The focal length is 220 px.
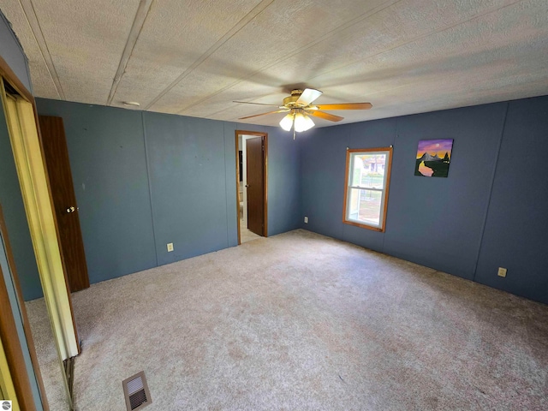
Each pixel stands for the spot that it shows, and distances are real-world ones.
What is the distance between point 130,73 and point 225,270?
2.57 meters

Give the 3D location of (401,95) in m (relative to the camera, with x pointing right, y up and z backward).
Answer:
(1.33, 1.15, -2.34)

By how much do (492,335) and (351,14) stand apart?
2.88 meters

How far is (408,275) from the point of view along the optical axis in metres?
3.18

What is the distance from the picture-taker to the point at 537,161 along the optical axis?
8.16ft

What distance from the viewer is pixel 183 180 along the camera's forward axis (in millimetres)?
3490

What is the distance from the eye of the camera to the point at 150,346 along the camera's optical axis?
6.43 ft

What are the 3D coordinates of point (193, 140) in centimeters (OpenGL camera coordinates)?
(-125, 101, -349)

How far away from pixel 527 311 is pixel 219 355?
3.23 meters

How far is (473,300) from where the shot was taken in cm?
261

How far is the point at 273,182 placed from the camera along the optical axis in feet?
15.2

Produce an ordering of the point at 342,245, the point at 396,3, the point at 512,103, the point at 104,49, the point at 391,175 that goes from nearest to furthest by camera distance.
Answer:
1. the point at 396,3
2. the point at 104,49
3. the point at 512,103
4. the point at 391,175
5. the point at 342,245

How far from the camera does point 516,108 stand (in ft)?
8.34

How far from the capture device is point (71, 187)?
2.60 m

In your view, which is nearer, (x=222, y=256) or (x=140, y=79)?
(x=140, y=79)

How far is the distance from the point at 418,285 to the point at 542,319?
108 centimetres

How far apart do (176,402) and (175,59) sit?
2304 millimetres

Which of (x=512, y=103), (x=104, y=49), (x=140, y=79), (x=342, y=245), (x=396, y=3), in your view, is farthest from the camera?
(x=342, y=245)

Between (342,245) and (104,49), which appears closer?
(104,49)

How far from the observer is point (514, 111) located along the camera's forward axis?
2.56m

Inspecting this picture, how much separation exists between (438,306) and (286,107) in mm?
2702

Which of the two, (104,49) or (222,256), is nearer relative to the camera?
(104,49)

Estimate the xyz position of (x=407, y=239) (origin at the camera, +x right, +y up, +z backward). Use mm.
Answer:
(2136, -543, -3600)
